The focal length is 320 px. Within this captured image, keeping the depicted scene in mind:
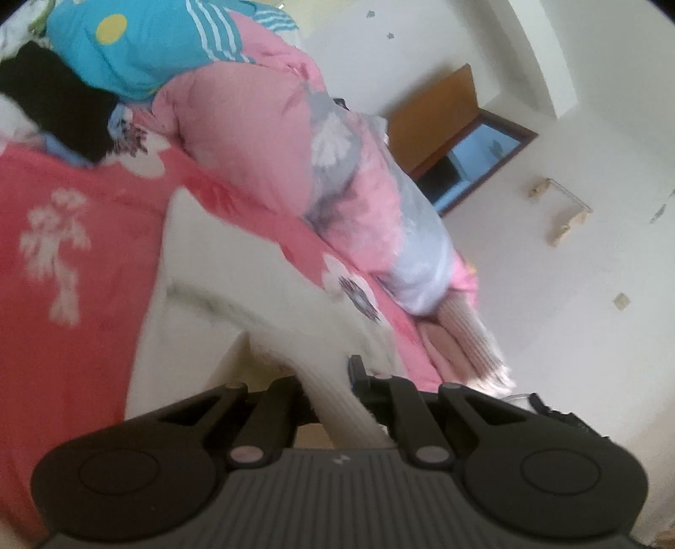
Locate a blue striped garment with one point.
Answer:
(139, 46)

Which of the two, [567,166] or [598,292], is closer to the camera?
[598,292]

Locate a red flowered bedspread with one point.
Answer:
(63,253)

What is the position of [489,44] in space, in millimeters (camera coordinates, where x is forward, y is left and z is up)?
(2013, -1410, 2294)

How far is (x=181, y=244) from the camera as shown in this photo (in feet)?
1.053

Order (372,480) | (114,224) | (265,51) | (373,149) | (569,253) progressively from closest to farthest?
1. (372,480)
2. (114,224)
3. (265,51)
4. (373,149)
5. (569,253)

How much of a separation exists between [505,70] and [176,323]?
11.319ft

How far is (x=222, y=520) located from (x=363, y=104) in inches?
111.06

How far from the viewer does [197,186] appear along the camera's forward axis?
1.532 ft

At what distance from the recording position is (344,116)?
62.7 cm

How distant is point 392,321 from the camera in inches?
31.87

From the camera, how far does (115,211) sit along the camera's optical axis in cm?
26.8

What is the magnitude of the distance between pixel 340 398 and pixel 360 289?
684mm

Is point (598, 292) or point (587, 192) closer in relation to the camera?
point (598, 292)

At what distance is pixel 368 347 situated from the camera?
55.2cm

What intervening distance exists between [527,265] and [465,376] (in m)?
1.310

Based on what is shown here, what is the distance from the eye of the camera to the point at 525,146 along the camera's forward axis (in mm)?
1997

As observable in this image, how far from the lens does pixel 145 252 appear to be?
10.87 inches

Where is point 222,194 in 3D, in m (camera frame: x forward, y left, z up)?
(0.518, 0.209, 0.168)

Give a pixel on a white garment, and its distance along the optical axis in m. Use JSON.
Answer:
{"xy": [220, 304], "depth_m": 0.304}
